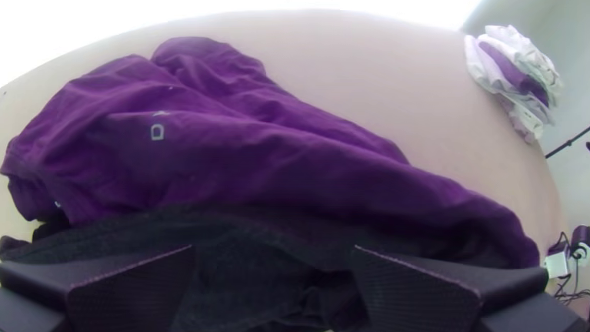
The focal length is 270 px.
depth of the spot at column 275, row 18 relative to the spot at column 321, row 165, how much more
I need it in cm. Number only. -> 25.5
